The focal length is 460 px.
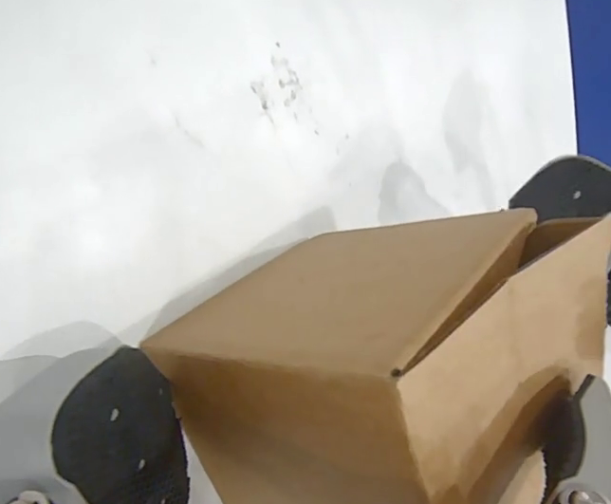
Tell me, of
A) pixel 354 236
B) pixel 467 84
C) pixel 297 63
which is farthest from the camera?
pixel 467 84

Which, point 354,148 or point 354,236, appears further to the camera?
point 354,148

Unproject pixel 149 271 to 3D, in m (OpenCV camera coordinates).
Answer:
(-0.042, 0.005, 0.126)

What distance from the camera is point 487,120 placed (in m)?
0.303

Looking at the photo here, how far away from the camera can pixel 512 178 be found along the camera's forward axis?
337mm

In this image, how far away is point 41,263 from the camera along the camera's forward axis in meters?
0.107

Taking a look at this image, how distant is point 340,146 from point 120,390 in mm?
130

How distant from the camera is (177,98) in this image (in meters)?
0.138

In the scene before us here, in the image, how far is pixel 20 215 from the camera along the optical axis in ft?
0.344

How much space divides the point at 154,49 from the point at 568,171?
0.159m

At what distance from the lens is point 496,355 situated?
0.289ft

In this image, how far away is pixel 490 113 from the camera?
0.308 m

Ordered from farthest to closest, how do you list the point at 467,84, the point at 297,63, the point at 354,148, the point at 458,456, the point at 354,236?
1. the point at 467,84
2. the point at 354,148
3. the point at 297,63
4. the point at 354,236
5. the point at 458,456

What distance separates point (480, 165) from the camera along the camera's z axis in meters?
0.295

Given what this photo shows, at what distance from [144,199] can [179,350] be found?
44mm

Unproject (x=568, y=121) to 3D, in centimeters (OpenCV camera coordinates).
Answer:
(25.0, -12.4, 44.8)

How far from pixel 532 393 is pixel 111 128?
0.122 meters

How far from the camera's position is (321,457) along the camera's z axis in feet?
0.290

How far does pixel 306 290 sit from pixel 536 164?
33.1cm

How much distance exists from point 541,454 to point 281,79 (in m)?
0.143

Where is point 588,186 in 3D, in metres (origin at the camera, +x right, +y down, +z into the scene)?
(0.114, -0.027, 0.185)

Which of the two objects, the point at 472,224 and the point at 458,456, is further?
the point at 472,224

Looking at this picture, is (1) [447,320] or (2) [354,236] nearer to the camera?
(1) [447,320]
